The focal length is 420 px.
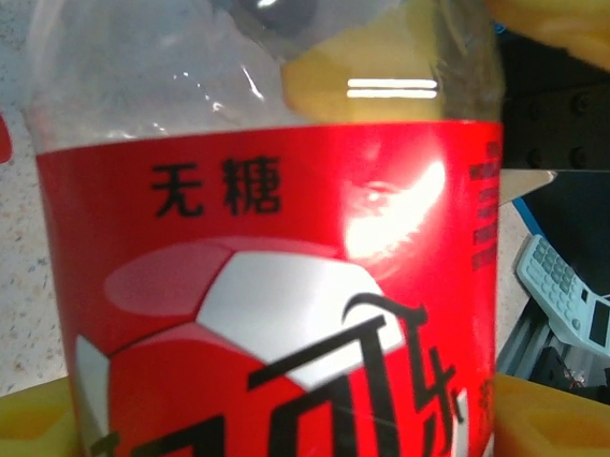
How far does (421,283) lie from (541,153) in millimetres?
103

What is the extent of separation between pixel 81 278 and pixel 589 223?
715 mm

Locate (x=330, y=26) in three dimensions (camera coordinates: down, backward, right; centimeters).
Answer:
(-2.6, -5.4, 0.3)

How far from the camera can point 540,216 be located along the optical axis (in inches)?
25.60

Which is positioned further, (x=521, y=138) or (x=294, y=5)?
(x=521, y=138)

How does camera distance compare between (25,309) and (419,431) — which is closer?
(419,431)

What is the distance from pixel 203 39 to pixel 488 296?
2.09 inches

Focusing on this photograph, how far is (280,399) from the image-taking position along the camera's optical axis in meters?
0.048

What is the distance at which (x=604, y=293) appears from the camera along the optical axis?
2.078ft

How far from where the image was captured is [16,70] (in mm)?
238

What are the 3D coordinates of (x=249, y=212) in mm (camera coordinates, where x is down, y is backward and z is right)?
(-2, -48, -6)

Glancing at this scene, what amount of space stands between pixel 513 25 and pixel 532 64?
10.6cm

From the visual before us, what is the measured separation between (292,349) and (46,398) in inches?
2.03

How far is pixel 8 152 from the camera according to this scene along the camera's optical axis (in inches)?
7.26

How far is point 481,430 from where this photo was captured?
61 millimetres

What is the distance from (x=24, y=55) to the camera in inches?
9.65

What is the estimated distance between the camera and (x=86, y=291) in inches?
2.05

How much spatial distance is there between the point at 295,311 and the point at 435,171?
0.081 feet

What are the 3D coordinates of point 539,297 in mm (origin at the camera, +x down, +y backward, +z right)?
(85, -516, 287)

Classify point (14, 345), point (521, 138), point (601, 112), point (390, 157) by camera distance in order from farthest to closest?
1. point (14, 345)
2. point (521, 138)
3. point (601, 112)
4. point (390, 157)

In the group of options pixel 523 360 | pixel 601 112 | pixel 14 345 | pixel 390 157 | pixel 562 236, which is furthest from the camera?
pixel 562 236

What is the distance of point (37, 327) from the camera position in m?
0.195

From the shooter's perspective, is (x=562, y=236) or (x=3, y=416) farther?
(x=562, y=236)
